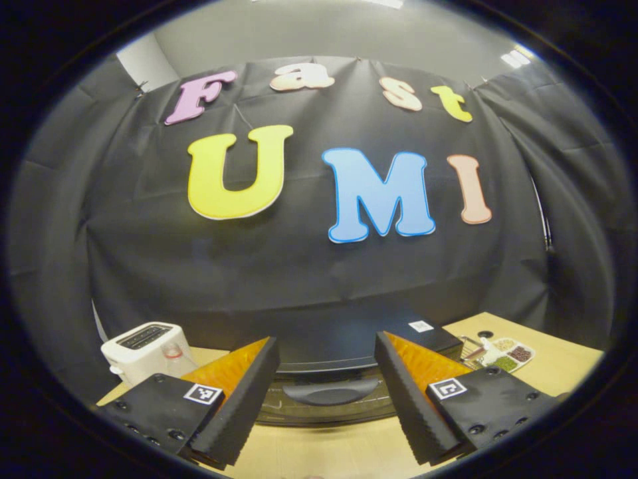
### Checking: how far is the black electric oven @ [323, 342] from my camera right now, in cm?
approx. 30.6 cm

### I'd like to know the distance between the spot at [300, 391] and the black electric oven @ [323, 342]. Answer in cm.
approx. 10.6 cm

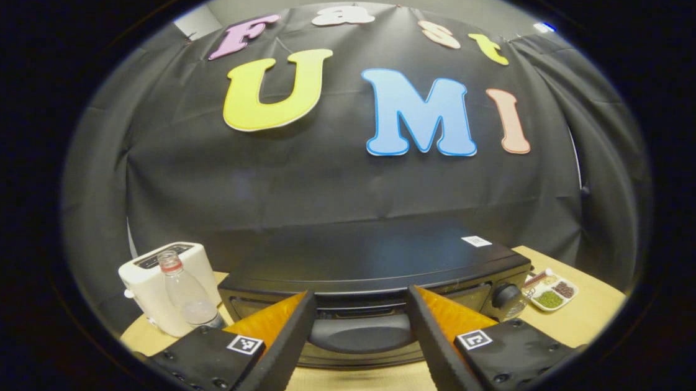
### Checking: how far is the control knob @ [505, 295] from my camera right now, in cm?
approx. 14.7 cm

### I'd like to know the distance between the electric oven @ [379, 269] and the control knob @ [505, 295]. Answer in cm.
approx. 16.2 cm

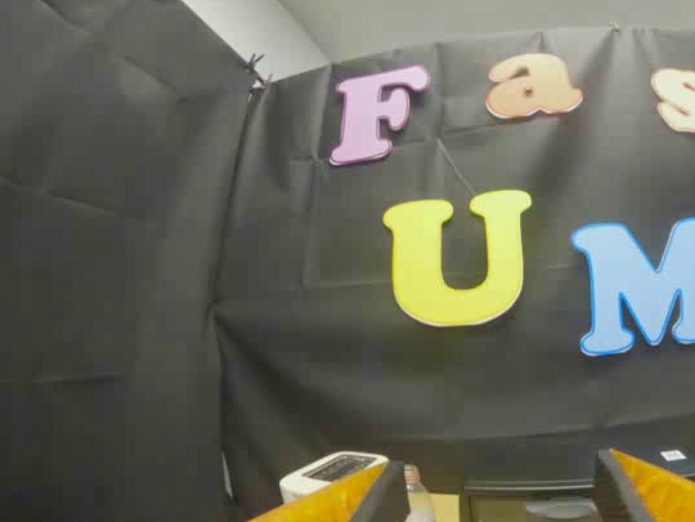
### Checking: how far is the spot at [274, 62] from my camera right now, in cm?
approx. 185.6 cm

### I'd like to know the distance between the spot at [523, 41] and the spot at [227, 282]. Answer in cm.
approx. 121.6 cm

